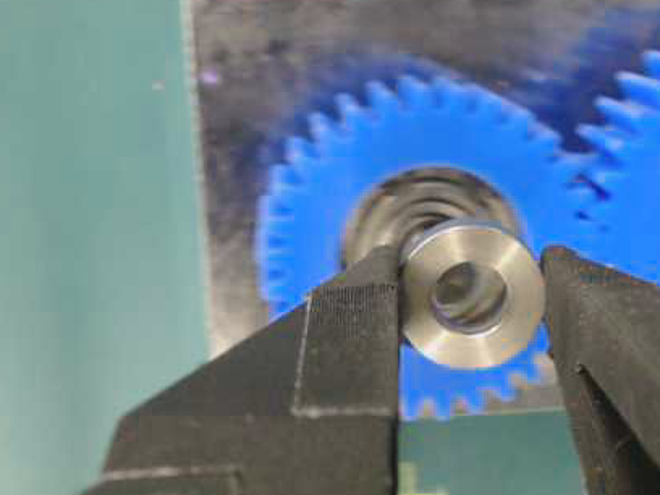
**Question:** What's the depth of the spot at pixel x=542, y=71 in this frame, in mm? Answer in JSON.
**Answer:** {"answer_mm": 232}

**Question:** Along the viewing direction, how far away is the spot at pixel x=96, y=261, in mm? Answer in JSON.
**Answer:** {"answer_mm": 258}

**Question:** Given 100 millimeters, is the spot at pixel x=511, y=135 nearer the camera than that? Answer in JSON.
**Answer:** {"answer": false}

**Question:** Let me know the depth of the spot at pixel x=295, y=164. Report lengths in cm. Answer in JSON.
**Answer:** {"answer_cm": 19.2}

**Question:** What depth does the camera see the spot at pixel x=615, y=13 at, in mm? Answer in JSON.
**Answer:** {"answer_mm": 230}

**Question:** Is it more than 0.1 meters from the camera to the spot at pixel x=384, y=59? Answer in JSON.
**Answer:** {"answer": true}

